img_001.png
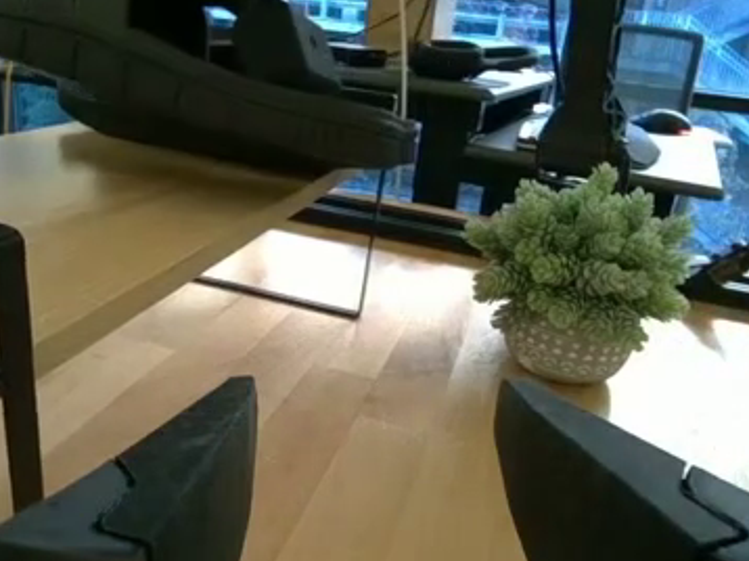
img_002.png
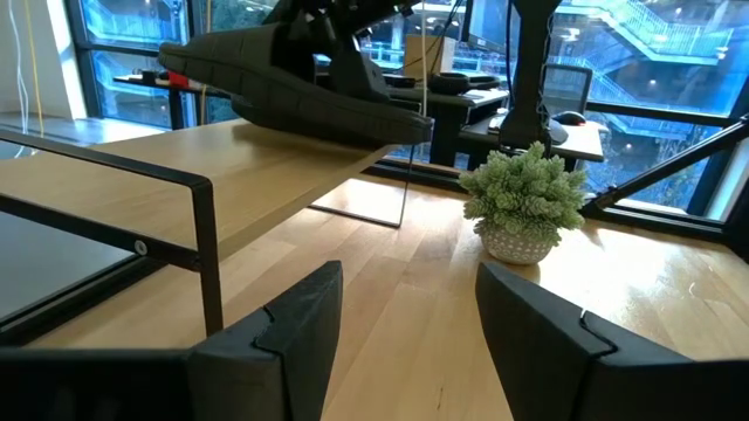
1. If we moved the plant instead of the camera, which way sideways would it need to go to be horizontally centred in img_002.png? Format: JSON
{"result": "left"}
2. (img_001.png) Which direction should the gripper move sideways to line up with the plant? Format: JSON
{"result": "right"}
